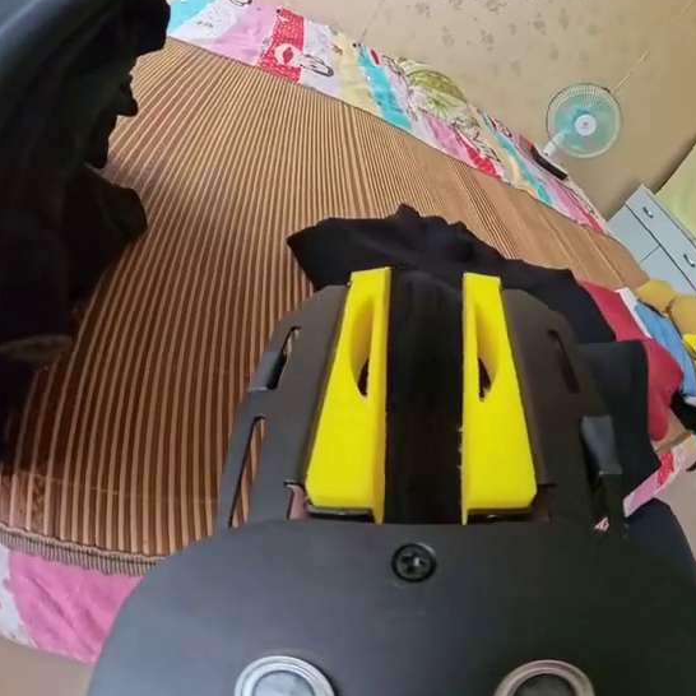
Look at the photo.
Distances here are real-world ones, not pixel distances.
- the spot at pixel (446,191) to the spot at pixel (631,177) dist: 2.58 m
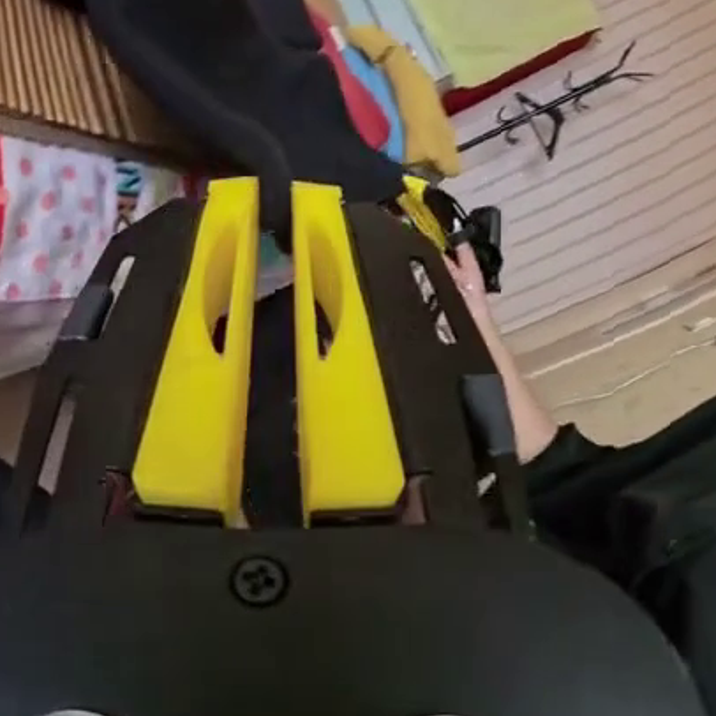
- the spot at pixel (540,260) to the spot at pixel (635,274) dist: 0.70 m
